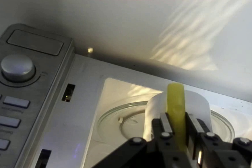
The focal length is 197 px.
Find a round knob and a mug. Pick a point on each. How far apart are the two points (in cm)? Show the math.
Round knob: at (17, 68), depth ~ 20.5 cm
Mug: at (198, 105), depth ~ 19.2 cm
Gap in the image plane ~ 18.8 cm
Depth gap = 20.5 - 19.2 = 1.3 cm
Distance = sqrt(gap in the image plane**2 + depth gap**2) = sqrt(18.8**2 + 1.3**2) = 18.8 cm
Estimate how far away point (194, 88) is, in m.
0.317
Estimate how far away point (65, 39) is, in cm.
26.0
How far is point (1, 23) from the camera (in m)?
0.272
